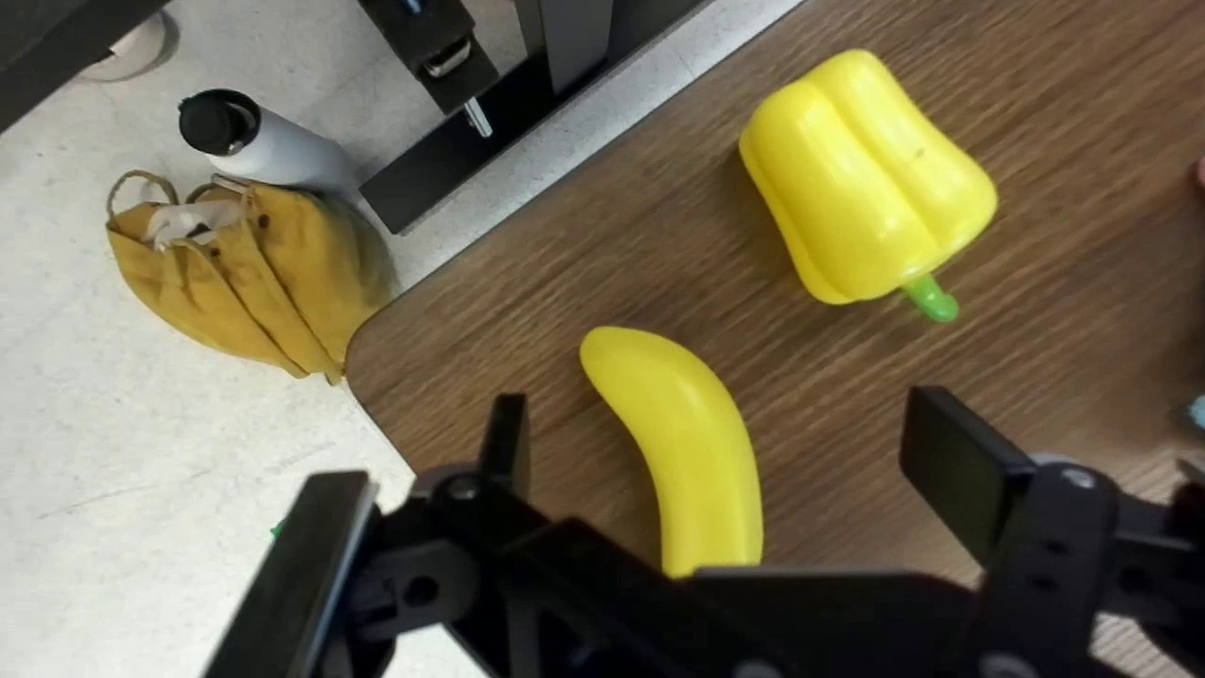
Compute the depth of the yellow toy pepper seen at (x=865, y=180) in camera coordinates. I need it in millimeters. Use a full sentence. The distance between the lens and the yellow toy pepper seen at (x=865, y=180) is 164 mm.
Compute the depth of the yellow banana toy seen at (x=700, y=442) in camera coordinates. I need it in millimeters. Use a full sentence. The distance between the lens and the yellow banana toy seen at (x=700, y=442) is 190 mm.
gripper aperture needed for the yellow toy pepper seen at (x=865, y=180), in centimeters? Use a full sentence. The yellow toy pepper seen at (x=865, y=180) measures 5.8 cm across.
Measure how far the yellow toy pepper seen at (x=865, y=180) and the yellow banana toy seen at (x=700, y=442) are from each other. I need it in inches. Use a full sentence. The real-world distance between the yellow toy pepper seen at (x=865, y=180) and the yellow banana toy seen at (x=700, y=442) is approximately 3.1 in.
